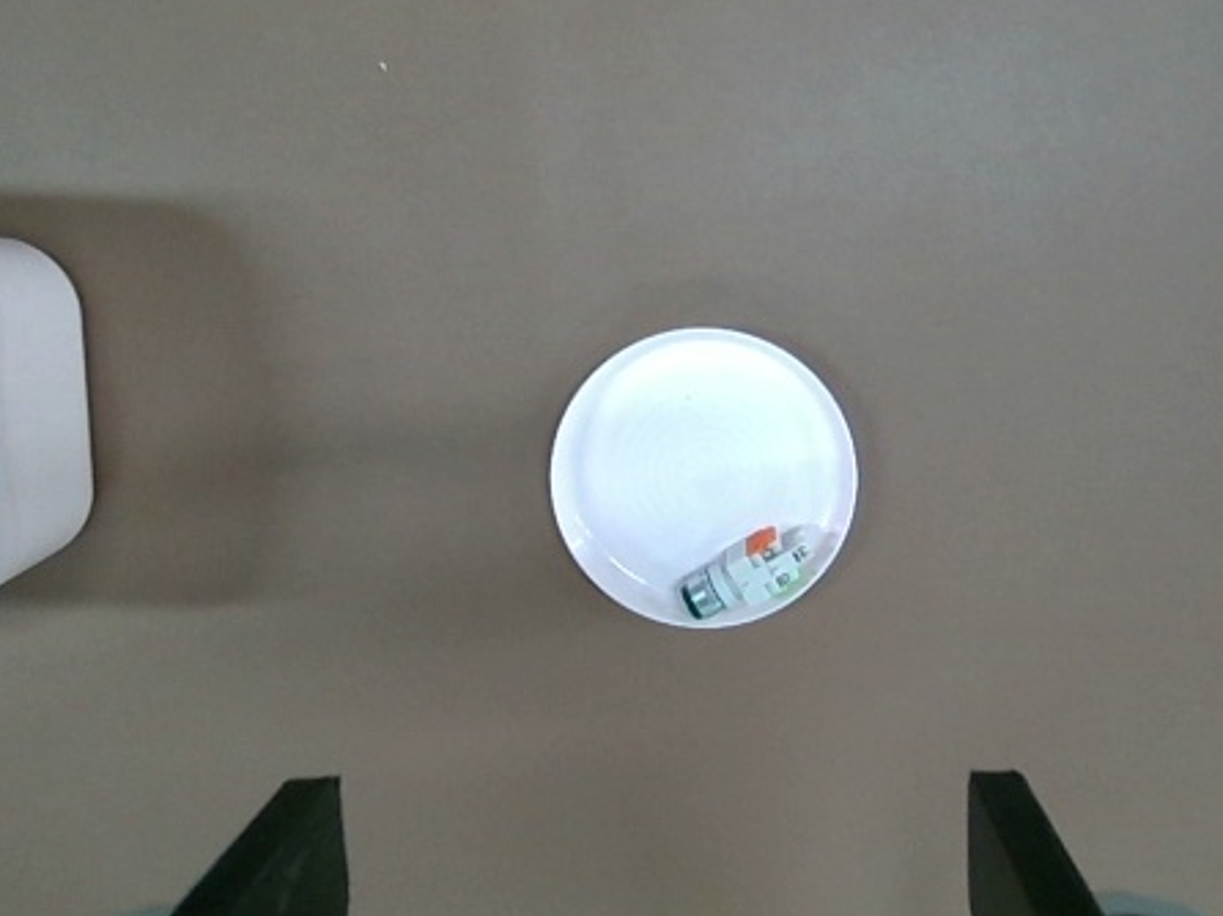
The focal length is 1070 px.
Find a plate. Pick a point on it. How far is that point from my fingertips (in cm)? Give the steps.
Where the fingertips would meet: at (657, 793), depth ≈ 16.4 cm
Plate: at (706, 437), depth ≈ 65.1 cm
Forward = object depth - fingertip depth = 65.1 - 16.4 = 48.7 cm
Right of the fingertips ≈ -0.2 cm
Down from the fingertips ≈ -4.1 cm
Straight-line distance = √(forward² + right² + down²) = √(48.7² + (-0.2)² + (-4.1)²) = 48.9 cm
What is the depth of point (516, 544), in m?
0.667
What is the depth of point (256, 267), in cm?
64.3
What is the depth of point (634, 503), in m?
0.657
